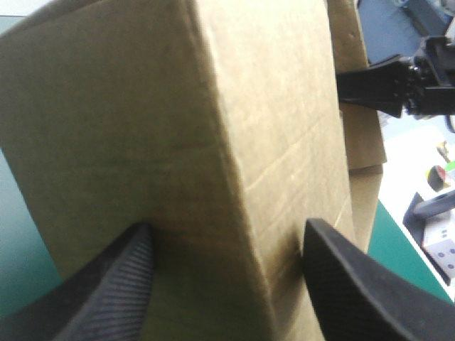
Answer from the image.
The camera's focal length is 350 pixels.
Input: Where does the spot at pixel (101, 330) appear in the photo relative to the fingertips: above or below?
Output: Below
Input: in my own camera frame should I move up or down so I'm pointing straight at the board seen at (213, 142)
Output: Up
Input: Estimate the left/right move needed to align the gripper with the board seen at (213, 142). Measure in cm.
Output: Left by 0.5 centimetres
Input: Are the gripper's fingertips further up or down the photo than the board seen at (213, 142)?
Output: Down
